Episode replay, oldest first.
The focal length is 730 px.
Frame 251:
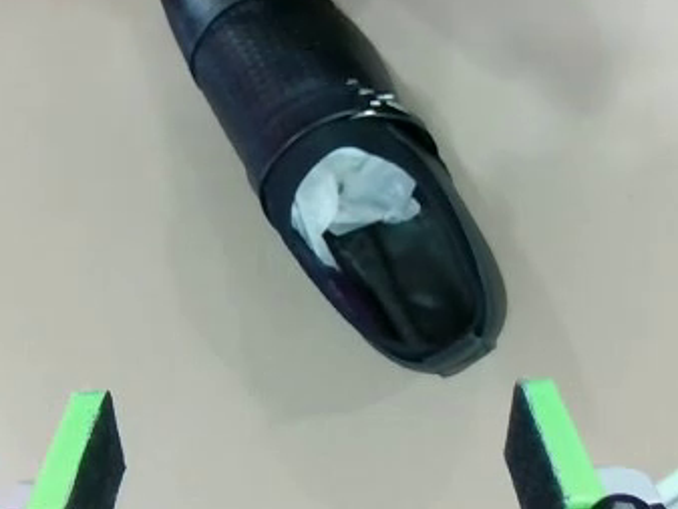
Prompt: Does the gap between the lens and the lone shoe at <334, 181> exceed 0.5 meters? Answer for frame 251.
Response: no

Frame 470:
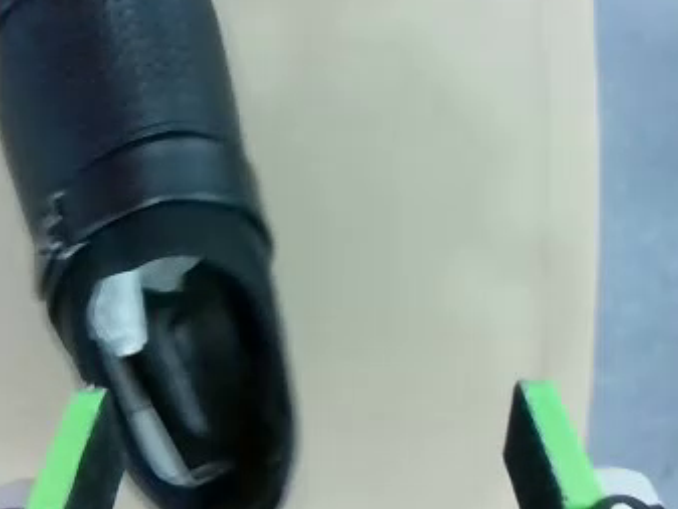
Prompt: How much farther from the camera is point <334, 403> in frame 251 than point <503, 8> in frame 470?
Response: 0.090 meters

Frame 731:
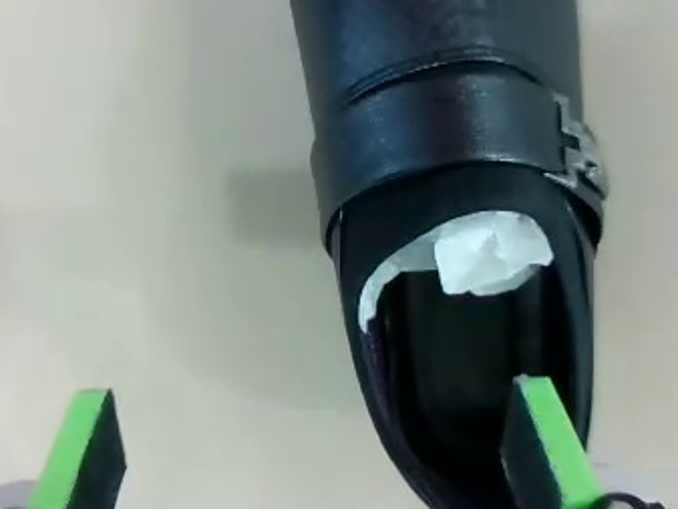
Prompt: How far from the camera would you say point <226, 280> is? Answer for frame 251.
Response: roughly 0.413 meters

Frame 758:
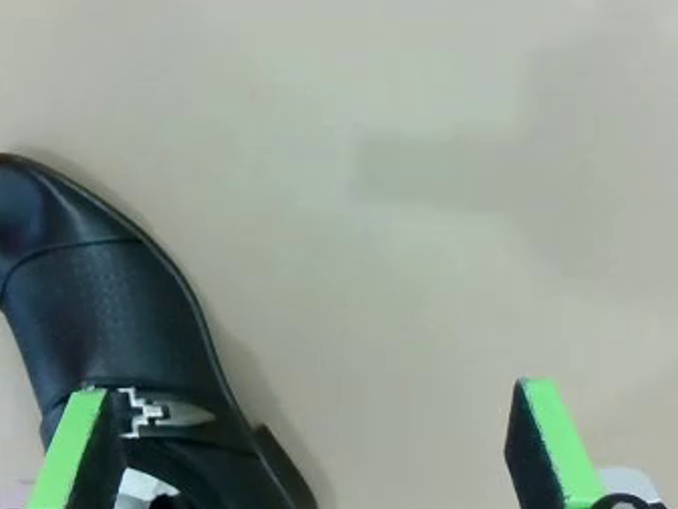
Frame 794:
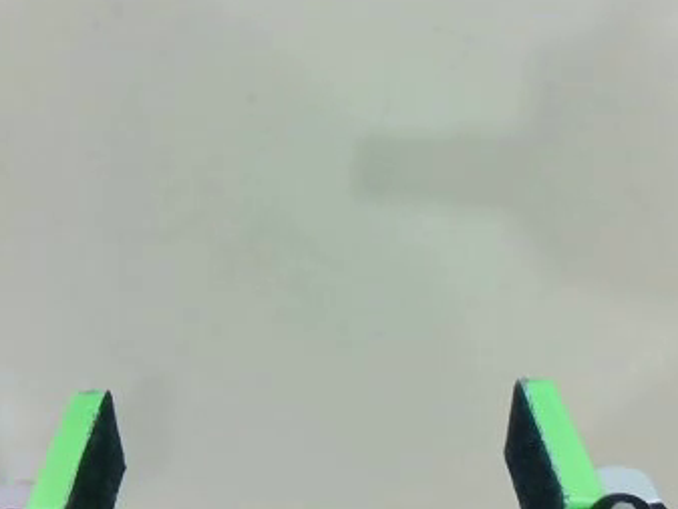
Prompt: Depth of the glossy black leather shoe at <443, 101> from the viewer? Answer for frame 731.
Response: roughly 0.160 meters

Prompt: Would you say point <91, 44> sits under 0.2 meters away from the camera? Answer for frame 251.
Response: no

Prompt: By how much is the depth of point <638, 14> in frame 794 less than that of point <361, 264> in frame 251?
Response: 0.060 meters

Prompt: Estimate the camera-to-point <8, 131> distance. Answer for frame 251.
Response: roughly 0.424 meters

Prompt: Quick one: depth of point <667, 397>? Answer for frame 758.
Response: roughly 0.341 meters

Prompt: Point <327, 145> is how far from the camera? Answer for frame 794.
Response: roughly 0.344 meters

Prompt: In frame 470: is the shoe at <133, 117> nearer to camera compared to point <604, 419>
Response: yes

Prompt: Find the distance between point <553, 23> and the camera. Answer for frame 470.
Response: roughly 0.330 meters

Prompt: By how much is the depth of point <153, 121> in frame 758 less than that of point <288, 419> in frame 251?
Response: 0.058 meters

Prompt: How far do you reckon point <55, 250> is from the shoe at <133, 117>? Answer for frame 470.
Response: roughly 0.048 meters

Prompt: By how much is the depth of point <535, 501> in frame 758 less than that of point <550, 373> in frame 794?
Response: 0.232 meters

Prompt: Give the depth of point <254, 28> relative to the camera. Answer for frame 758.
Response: roughly 0.336 meters

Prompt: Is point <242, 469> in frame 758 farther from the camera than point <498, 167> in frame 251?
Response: no

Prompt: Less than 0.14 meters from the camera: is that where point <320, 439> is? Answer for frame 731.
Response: no

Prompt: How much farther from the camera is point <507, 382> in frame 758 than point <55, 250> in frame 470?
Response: 0.144 meters

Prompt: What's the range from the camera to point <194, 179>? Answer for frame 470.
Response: roughly 0.210 meters

